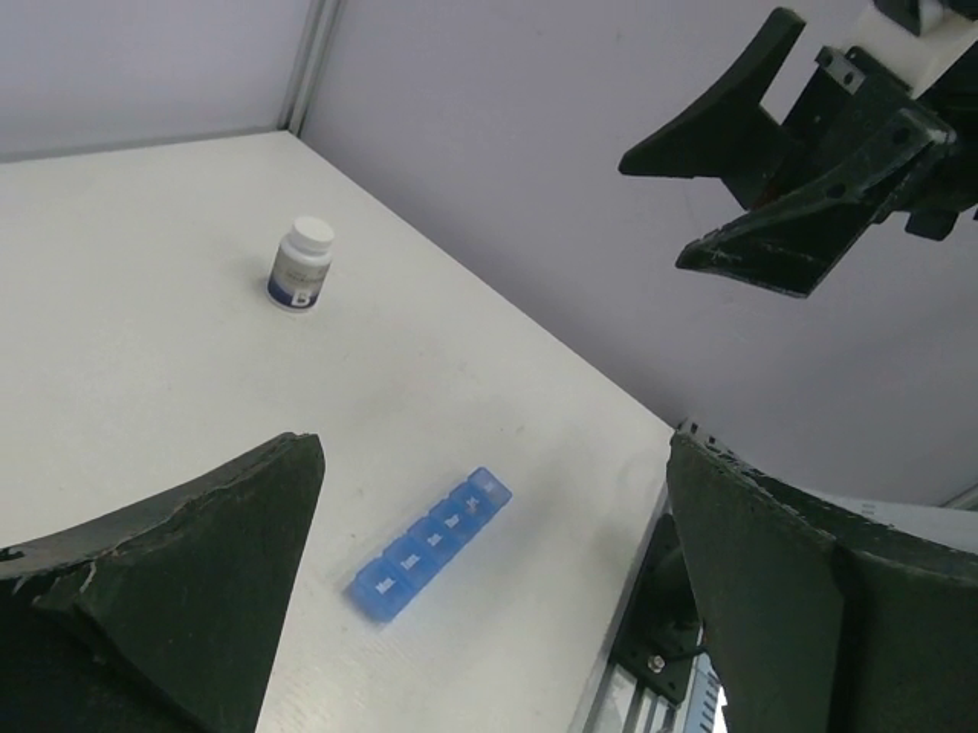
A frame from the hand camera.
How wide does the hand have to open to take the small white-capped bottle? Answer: The small white-capped bottle: about 4.9 centimetres.
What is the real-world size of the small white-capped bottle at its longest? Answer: I'd say 9.2 centimetres.
